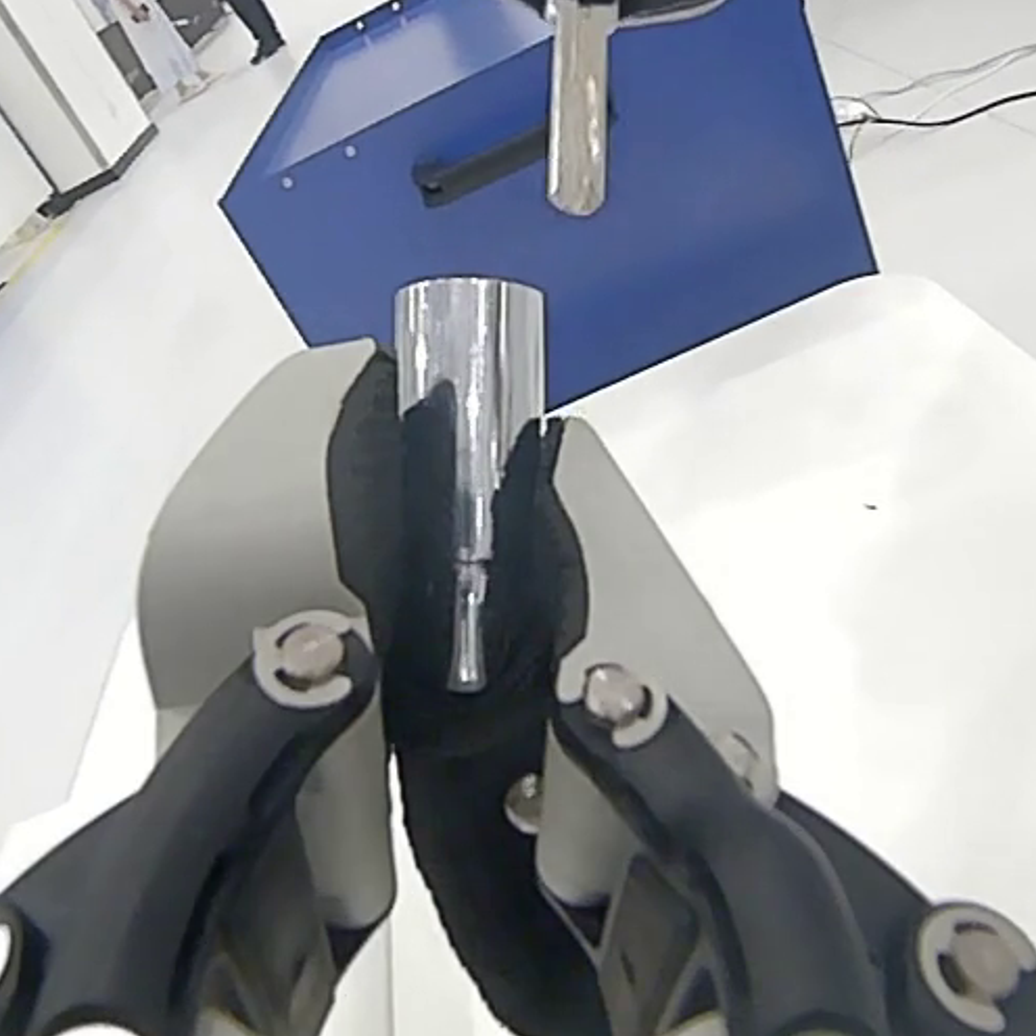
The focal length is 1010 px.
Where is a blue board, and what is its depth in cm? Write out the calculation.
Location: (727, 216)
Edges: (255, 260), (827, 102)
Size in the image = sqrt((827 - 255)^2 + (260 - 102)^2) = 593 px
Physical size: about 40.5 cm
Depth = focal length * physical size / size in the image = 1010 * 40.5 / 593 = 69.0 cm
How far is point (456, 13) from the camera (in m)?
0.981
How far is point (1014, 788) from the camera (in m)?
0.348
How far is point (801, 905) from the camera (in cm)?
7.1
